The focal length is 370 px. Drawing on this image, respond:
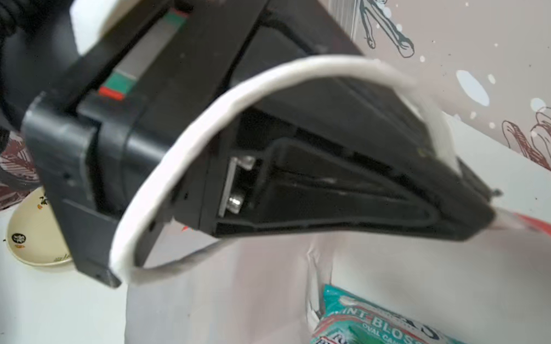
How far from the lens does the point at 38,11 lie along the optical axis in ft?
0.26

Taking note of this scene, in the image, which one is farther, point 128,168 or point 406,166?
point 406,166

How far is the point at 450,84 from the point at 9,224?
702 mm

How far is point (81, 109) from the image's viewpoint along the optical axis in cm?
5.8

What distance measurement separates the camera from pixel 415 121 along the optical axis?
101 mm

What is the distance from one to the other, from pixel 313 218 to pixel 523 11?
55.9cm

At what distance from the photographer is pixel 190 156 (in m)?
0.06

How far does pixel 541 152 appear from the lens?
57.6cm

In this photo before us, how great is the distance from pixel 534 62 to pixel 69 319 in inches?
25.99

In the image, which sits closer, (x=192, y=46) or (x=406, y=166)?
(x=192, y=46)

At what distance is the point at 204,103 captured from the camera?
0.07 metres

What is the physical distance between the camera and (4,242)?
46.0 cm

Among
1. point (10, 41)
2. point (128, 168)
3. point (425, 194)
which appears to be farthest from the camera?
point (425, 194)

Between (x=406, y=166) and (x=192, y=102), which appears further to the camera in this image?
(x=406, y=166)

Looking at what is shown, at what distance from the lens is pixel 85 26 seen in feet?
0.23

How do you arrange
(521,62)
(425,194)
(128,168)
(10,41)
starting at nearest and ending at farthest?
(128,168), (10,41), (425,194), (521,62)

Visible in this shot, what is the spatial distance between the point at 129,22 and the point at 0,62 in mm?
40

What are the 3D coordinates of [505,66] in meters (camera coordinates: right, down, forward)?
(0.322, -0.143, 0.573)

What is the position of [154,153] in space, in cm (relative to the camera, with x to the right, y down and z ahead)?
(-2.0, -0.3, 5.9)

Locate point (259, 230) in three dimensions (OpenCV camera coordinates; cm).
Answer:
(-0.6, 1.8, 12.0)

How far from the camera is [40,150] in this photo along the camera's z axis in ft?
0.19

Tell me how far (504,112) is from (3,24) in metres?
0.66
